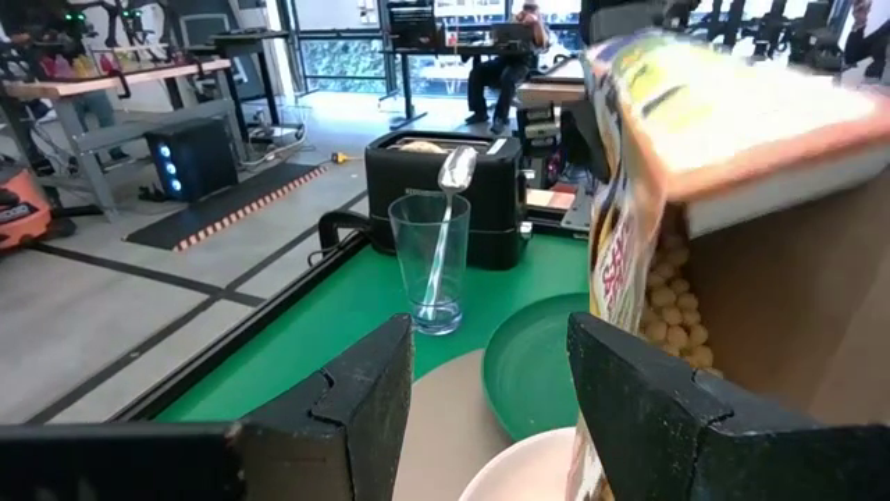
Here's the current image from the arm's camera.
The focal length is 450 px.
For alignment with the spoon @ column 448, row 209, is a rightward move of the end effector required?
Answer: No.
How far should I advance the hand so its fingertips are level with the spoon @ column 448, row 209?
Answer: 39.7 cm.
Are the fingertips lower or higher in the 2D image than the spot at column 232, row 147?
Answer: Lower.
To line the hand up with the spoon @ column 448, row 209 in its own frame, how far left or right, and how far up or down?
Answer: Left by 1.3 cm / down by 6.9 cm.
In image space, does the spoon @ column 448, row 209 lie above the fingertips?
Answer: Yes.
